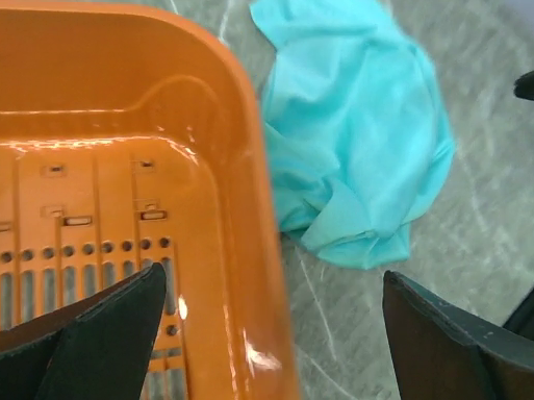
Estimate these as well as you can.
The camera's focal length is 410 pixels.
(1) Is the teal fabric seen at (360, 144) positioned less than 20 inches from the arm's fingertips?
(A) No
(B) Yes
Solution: B
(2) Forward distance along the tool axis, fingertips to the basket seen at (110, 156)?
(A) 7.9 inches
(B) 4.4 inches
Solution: A
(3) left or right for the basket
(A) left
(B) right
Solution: A
